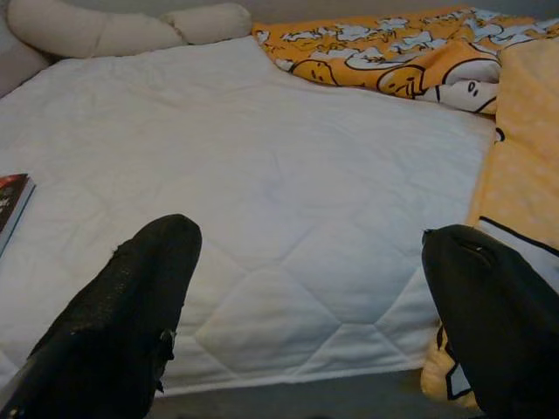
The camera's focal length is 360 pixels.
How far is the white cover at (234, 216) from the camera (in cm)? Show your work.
Real size: about 56.7 cm
Opposite edges: (23, 216), (465, 216)
Size in pixels = 465 - 23 = 442 px
Depth = focal length * real size / size in pixels = 360 * 56.7 / 442 = 46.2 cm
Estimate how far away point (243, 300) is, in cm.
37.1
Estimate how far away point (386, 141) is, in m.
0.570
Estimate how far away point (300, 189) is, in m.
0.486
